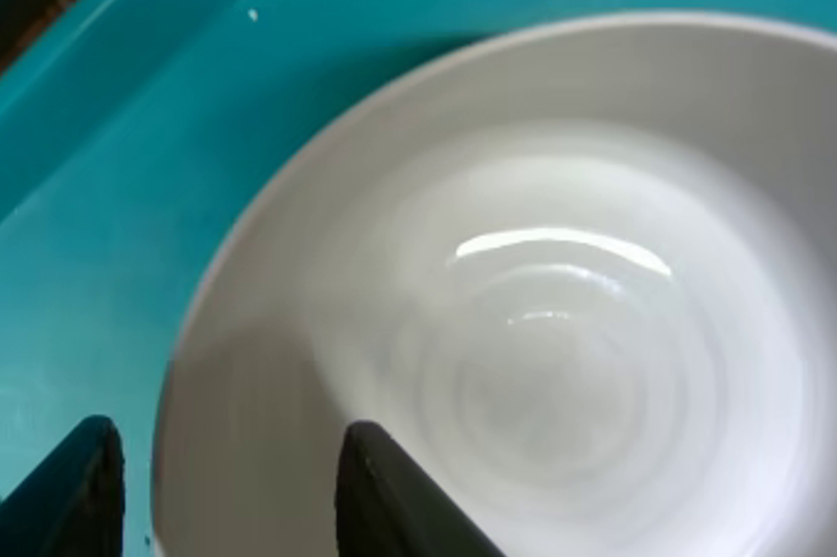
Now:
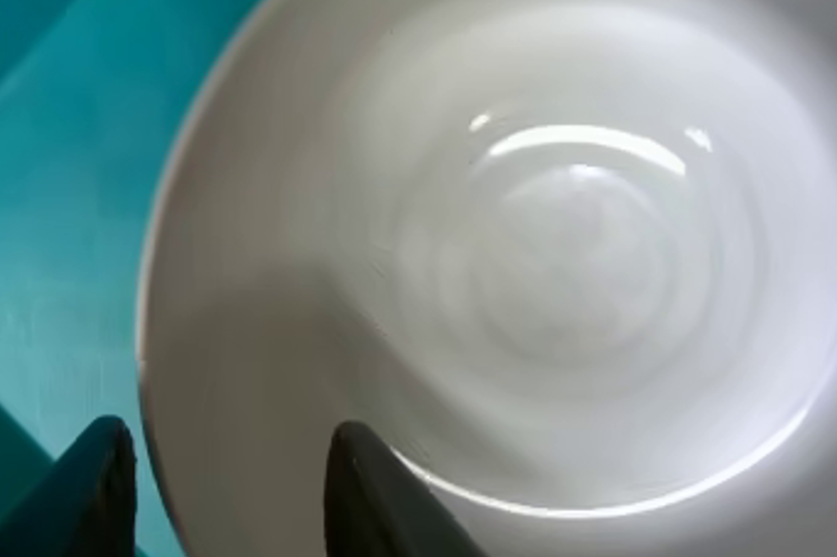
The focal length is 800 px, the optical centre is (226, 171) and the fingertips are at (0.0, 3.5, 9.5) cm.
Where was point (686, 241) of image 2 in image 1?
[653, 369]
